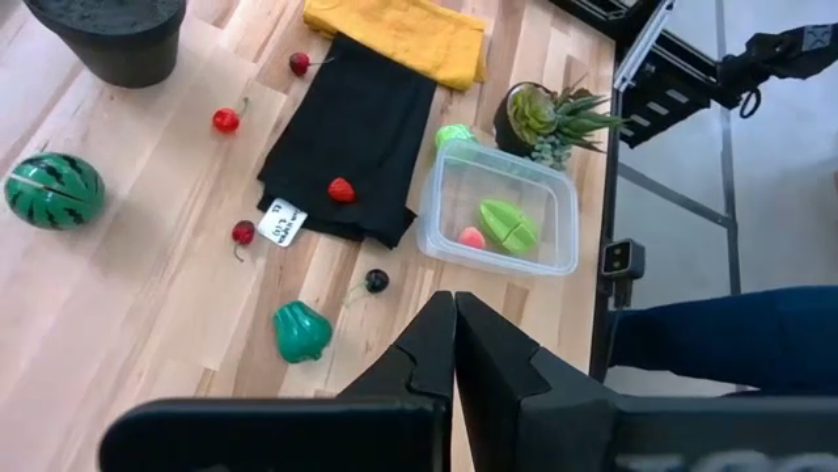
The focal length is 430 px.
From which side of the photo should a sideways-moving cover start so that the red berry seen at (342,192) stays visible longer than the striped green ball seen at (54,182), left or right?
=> left
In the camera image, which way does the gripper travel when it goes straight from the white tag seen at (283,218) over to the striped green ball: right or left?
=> left
